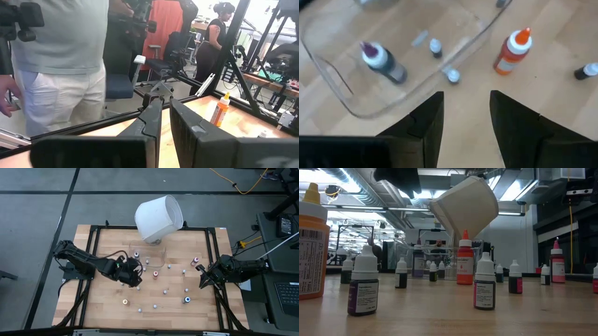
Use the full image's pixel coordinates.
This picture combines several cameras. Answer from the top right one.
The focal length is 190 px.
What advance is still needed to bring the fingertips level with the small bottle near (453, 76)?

188 mm.

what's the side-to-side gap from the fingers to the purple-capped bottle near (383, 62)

90 mm to the left.

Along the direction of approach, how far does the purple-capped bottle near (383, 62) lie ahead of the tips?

131 mm.

